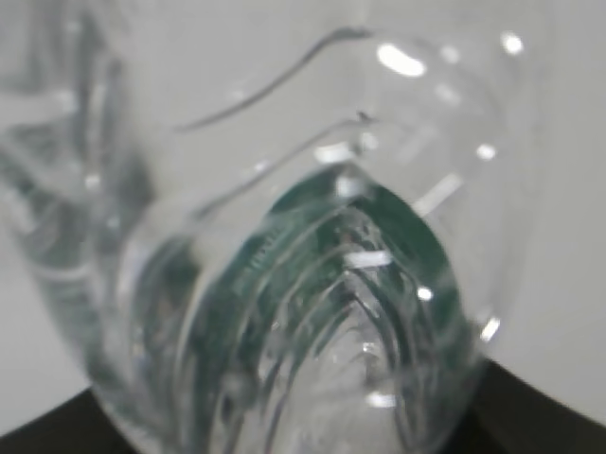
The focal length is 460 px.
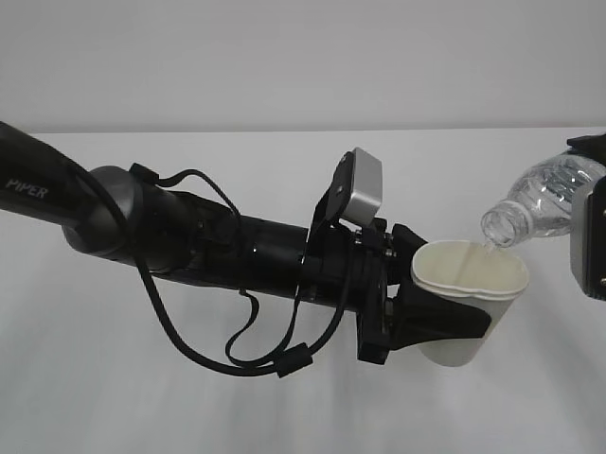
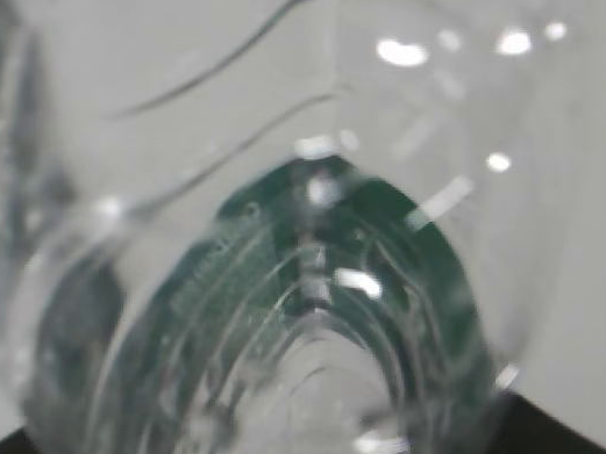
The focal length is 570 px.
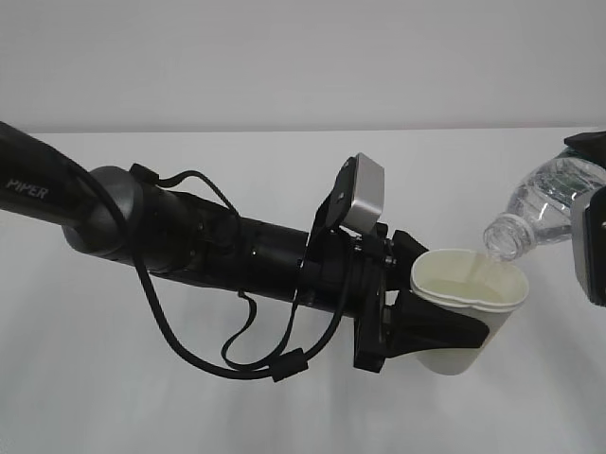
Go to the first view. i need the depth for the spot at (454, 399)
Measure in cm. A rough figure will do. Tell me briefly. Somewhere near 7 cm.
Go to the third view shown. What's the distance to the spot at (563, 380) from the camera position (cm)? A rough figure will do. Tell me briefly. Maybe 31 cm.
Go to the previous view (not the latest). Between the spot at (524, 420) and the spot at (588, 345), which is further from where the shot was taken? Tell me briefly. The spot at (588, 345), by depth.
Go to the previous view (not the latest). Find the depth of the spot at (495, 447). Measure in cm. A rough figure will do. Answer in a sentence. The spot at (495, 447) sits about 7 cm away.
